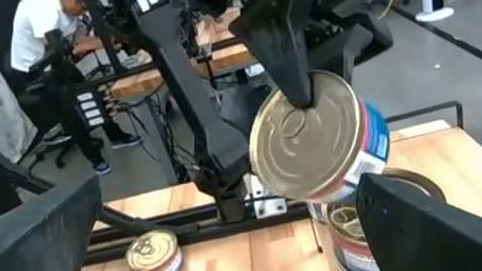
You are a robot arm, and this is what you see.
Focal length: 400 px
[request] How wide is the lid @ 306,141 where the fingers would close on it in centimetres?
[reply] The width across the lid @ 306,141 works out to 7.9 centimeters.
